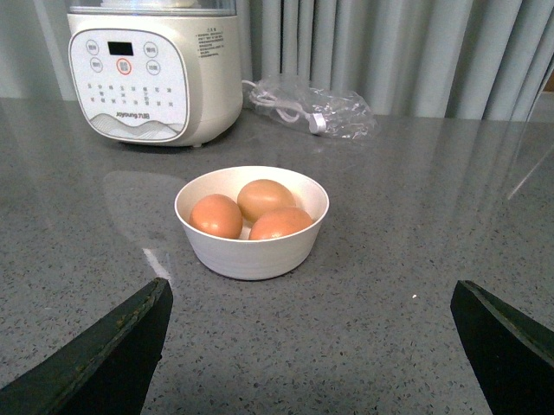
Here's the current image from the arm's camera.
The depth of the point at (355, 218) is 34 centimetres.
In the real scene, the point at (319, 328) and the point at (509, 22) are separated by 64 centimetres, point to point.
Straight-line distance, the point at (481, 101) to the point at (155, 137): 60 centimetres.
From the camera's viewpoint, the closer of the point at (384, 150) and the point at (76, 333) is the point at (76, 333).
